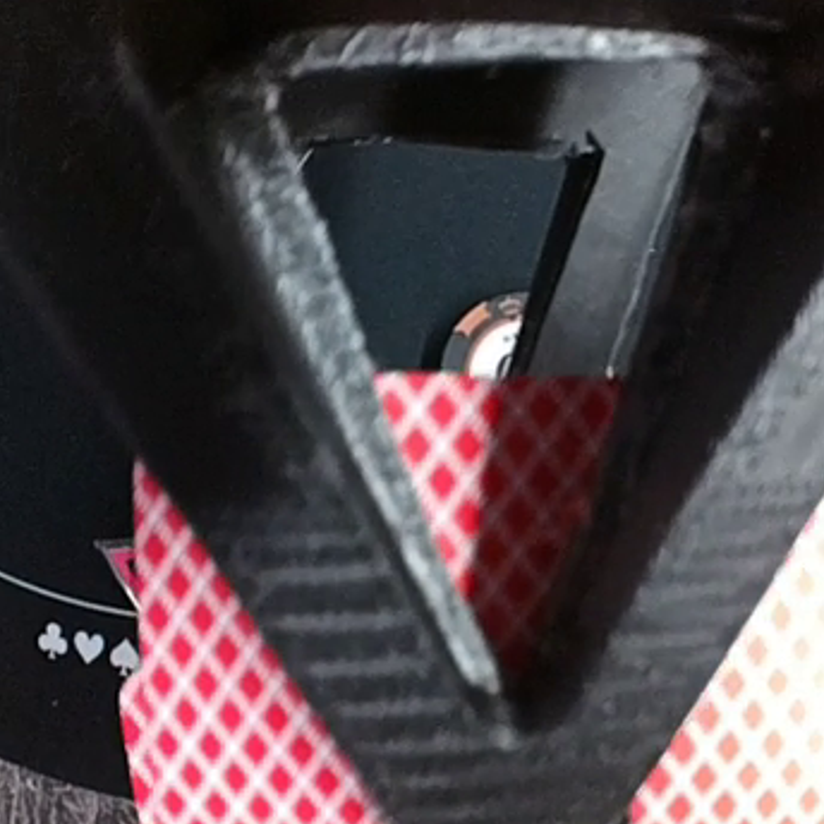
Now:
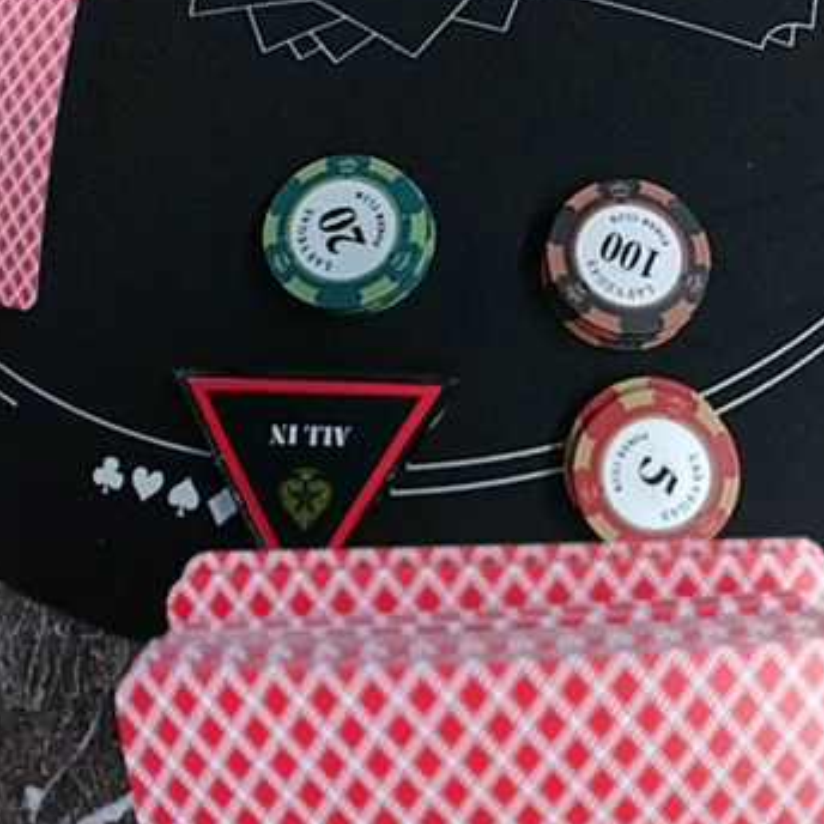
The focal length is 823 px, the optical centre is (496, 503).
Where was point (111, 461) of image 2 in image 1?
[53, 627]
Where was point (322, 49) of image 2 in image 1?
hidden
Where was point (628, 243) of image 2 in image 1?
hidden
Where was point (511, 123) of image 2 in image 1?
[396, 240]
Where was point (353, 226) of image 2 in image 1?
hidden
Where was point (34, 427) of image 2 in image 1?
out of view
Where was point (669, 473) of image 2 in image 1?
hidden
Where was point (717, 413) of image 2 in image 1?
hidden
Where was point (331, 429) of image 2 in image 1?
hidden
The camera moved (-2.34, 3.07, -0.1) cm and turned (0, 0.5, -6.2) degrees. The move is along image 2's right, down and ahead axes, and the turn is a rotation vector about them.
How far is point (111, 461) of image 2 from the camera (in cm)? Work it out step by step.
In image 1: (53, 627)
Lens distortion: too large to triangulate
Depth ≈ 19.5 cm
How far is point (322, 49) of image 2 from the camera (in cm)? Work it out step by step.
In image 1: hidden, so can't triangulate
Depth ≈ 19.7 cm
